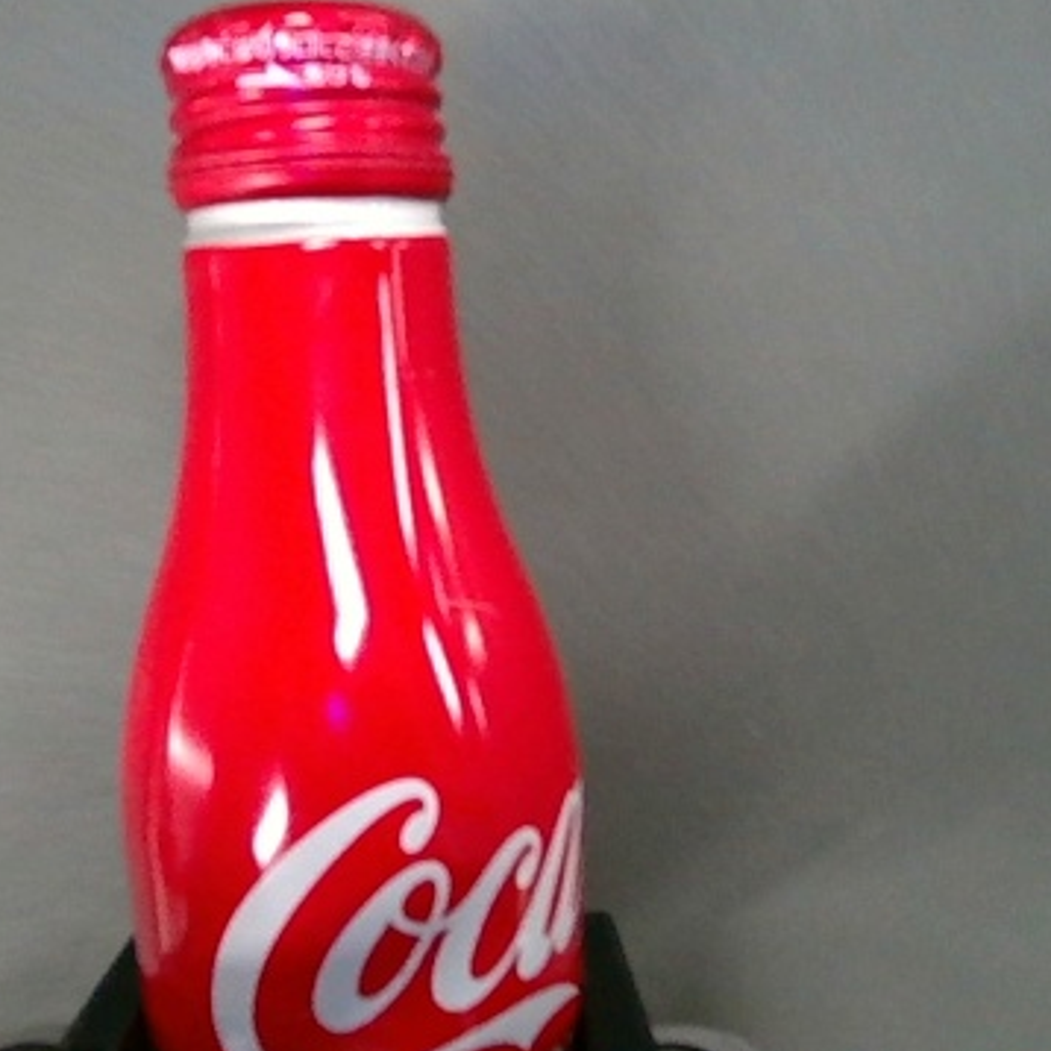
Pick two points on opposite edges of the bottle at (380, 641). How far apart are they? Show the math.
Real size ≈ 4.0 cm
Edge pixels: (142, 641), (550, 641)
Size in the image = 550 - 142 = 408 px
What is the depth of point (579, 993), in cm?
12.3
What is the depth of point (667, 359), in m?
0.160
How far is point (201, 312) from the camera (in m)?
0.105
